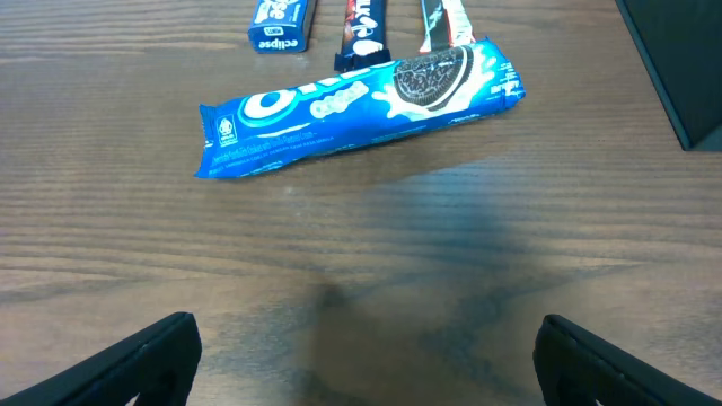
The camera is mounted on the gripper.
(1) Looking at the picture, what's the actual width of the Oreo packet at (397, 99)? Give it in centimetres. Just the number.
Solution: 4.0
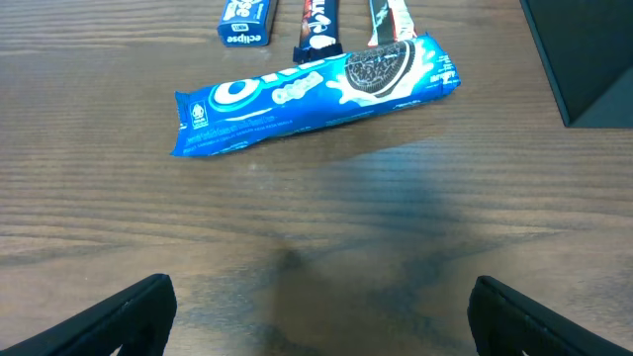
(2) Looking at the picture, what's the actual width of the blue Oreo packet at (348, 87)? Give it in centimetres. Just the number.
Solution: 3.9
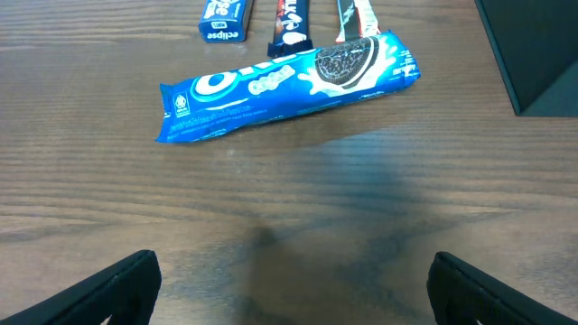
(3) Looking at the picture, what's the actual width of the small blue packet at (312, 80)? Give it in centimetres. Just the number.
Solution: 4.0
